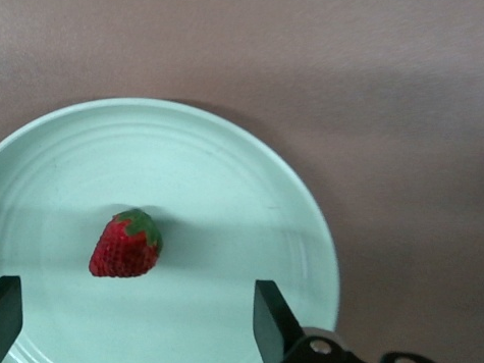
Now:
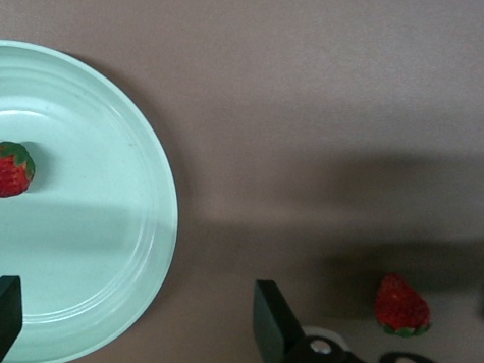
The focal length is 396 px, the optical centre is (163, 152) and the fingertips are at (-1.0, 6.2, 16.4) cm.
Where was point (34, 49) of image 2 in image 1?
[159, 105]
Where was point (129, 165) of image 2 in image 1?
[269, 229]
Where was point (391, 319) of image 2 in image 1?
out of view
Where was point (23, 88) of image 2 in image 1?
[144, 144]
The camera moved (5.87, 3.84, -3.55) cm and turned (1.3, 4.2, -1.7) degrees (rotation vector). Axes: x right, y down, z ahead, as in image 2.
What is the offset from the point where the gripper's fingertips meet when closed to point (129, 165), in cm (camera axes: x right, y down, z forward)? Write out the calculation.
Same point in image 1: (269, 229)
Lens distortion: small
Corrected for the turn = (269, 229) rotated by (-1.3, -4.2, 1.7) degrees = (236, 240)
Shift in x = 236 - 129 = 107 px
Pixels from centre = 236 - 163 = 73 px
Depth = (focal length × move right - pixels from centre × move ahead) / shift = (396 × 5.87 - 73 × (-3.55)) / 107 = (2324.52 - (-259.15)) / 107 = 2583.67 / 107 = 24.1 cm
Right of the camera = (x - centre x) × depth / focal length = (129 - 163) × 24.1 / 396 = -2.1 cm
Down from the camera = (y - centre y) × depth / focal length = (165 - 152) × 24.1 / 396 = 0.8 cm
Offset = (right, down, depth) - fingertips = (-2.1, 0.8, 24.1) - (-1.0, 6.2, 16.4) = (-1.1, -5.4, 7.7) cm
Between the fingers? no
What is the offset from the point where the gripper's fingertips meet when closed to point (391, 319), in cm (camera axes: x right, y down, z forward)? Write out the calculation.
Same point in image 1: out of view, so can't triangulate
Depth ≈ 24.2 cm
Right of the camera ≈ 14.1 cm
Down from the camera ≈ 10.4 cm
Offset = (right, down, depth) - fingertips = (14.1, 10.4, 24.2) - (-1.0, 6.2, 16.4) = (15.1, 4.2, 7.8) cm
Between the fingers? no
